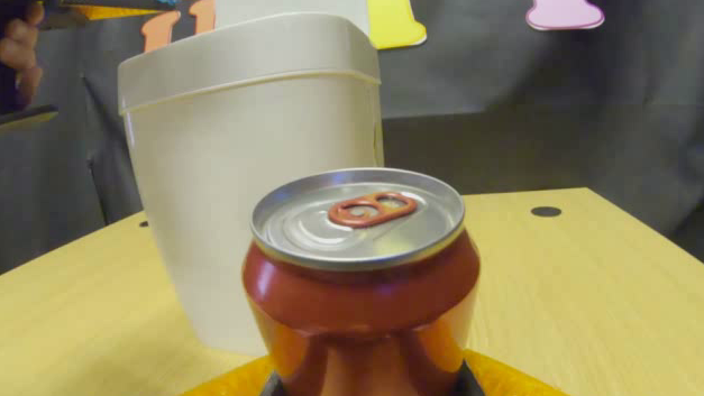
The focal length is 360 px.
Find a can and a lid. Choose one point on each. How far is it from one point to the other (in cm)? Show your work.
Can: pixel (359, 265), depth: about 7.4 cm
Lid: pixel (355, 217), depth: about 9.0 cm
Gap across the image: about 1.1 cm
Depth gap = 9.0 - 7.4 = 1.6 cm
Distance = sqrt(gap across the image^2 + depth gap^2) = sqrt(1.1^2 + 1.6^2) = 1.9 cm
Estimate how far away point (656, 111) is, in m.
0.552
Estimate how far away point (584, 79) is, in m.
0.586
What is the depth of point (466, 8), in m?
0.610
